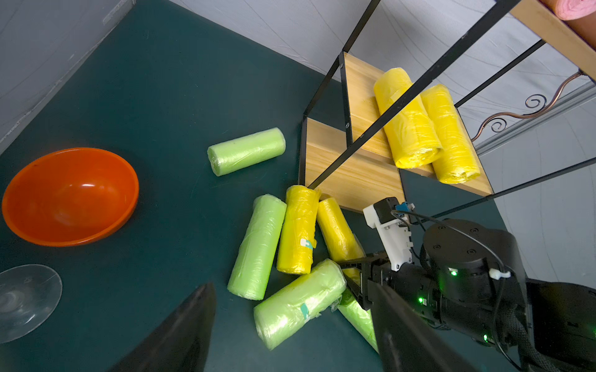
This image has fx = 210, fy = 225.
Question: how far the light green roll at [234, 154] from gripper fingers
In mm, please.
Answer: The fingertips are 289 mm from the light green roll at [234, 154].

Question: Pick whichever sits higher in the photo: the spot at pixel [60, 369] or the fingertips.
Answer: In the photo, the fingertips appear higher than the spot at pixel [60, 369].

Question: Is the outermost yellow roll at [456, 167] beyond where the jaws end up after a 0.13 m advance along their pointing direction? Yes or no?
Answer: Yes

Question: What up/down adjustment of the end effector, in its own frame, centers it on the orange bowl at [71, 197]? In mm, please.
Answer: The up/down move of the end effector in its own frame that lines it up with the orange bowl at [71, 197] is 46 mm down.

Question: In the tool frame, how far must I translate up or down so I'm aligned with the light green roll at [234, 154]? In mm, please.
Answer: The gripper's vertical error to the light green roll at [234, 154], expressed in its own frame, is 33 mm down.

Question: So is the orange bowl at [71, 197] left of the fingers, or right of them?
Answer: Looks like left.

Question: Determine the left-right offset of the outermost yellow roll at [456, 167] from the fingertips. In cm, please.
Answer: Roughly 20.7 cm right.

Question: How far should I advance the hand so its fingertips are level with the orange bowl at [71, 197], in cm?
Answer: About 15.9 cm.

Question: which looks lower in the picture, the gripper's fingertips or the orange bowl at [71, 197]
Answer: The gripper's fingertips are lower in the picture.

